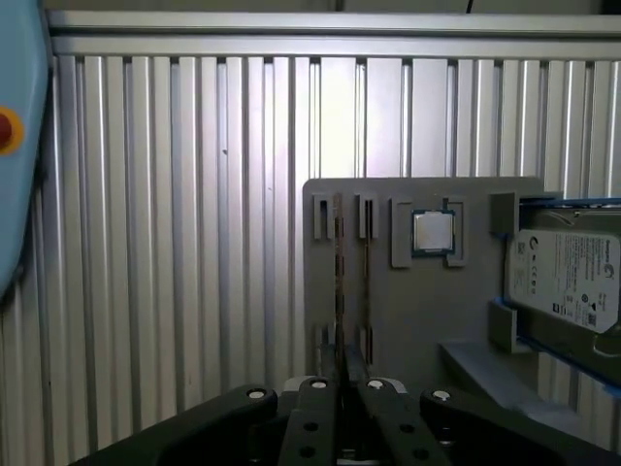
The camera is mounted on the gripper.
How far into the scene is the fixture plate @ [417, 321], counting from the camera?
33.0 cm
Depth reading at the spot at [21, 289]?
33.1 cm
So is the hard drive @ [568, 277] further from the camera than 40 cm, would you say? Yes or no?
no
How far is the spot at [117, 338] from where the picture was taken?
33.4 cm
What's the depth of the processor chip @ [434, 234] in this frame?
31.4 cm
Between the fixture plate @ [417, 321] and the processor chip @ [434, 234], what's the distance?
7.7 cm
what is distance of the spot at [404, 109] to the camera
32.6 cm
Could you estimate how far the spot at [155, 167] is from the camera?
32.6 cm
